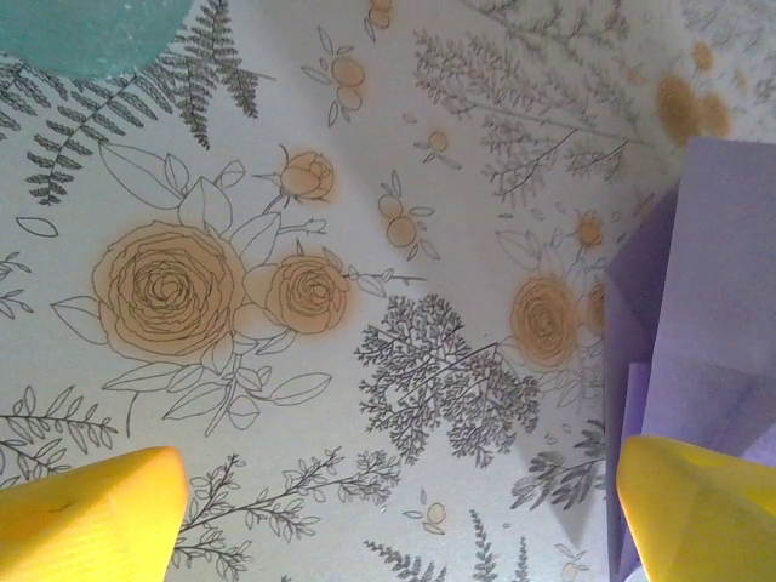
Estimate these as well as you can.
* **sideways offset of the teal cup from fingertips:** Left: 75 millimetres.
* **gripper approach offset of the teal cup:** 55 millimetres.
